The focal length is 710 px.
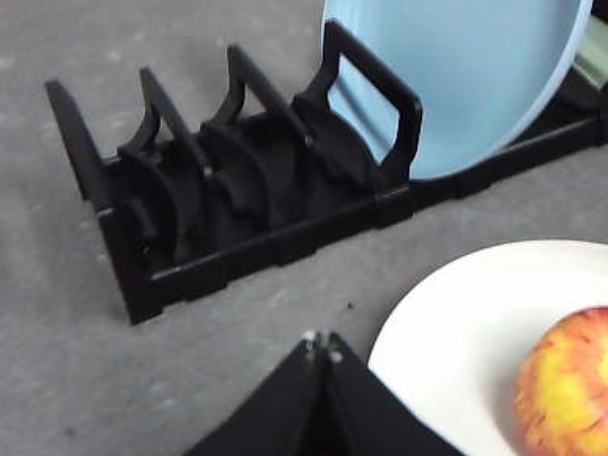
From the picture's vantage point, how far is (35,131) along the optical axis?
0.495m

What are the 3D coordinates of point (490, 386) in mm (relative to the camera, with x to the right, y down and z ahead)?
(84, 71, 323)

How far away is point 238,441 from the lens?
0.300 feet

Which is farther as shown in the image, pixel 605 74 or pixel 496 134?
pixel 605 74

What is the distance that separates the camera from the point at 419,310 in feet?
1.122

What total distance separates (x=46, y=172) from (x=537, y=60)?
1.005ft

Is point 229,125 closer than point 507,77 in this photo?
No

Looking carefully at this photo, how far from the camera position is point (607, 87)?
440 mm

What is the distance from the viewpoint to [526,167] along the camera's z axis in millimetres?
441

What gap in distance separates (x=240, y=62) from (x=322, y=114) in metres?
0.059

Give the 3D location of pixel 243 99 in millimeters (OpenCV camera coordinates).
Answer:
(-37, -79, 441)

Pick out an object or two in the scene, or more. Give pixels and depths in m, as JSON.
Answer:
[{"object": "plate", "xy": [468, 321], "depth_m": 0.342}]

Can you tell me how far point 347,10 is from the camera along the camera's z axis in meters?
0.460

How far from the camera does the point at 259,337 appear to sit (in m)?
0.367

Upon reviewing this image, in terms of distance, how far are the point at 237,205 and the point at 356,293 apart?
83 mm

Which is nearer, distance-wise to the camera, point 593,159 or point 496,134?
point 496,134

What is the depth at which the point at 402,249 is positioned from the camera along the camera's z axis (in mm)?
407
